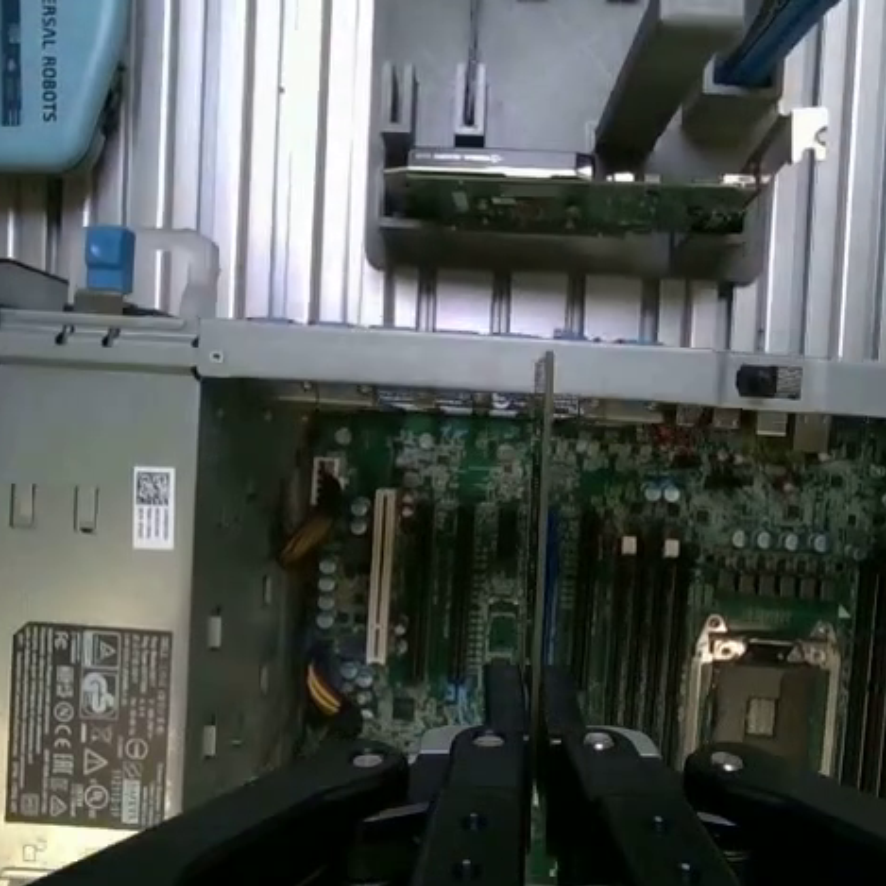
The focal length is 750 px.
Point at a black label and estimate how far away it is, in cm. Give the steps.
Position in the image: (89, 684)
Edge pixels: (84, 825), (92, 629)
Size in the image = √((92 − 84)² + (825 − 629)²) = 196 px
Actual size ≈ 6.3 cm
Depth = focal length × actual size / size in the image = 750 × 6.3 / 196 = 24.1 cm
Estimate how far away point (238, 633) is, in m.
0.282
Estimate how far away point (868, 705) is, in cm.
37.5
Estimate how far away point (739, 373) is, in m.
0.223
